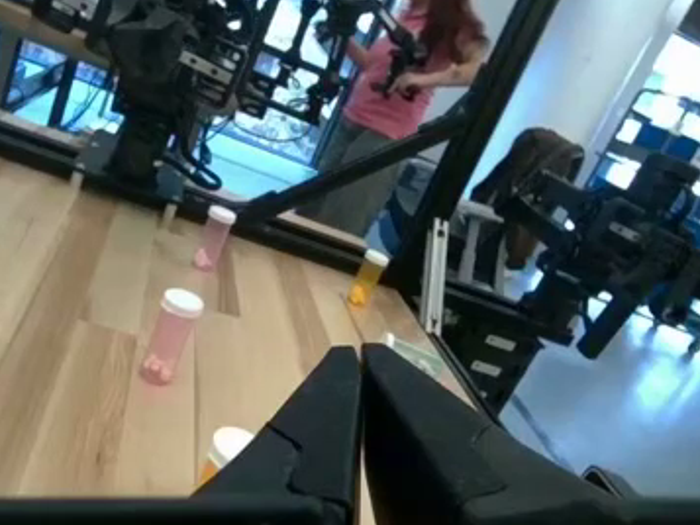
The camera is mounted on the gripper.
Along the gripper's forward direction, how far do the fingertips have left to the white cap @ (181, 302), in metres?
0.280 metres.
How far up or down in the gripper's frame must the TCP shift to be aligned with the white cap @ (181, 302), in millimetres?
Down: 109 millimetres.
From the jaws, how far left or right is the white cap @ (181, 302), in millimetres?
Left: 87 millimetres.
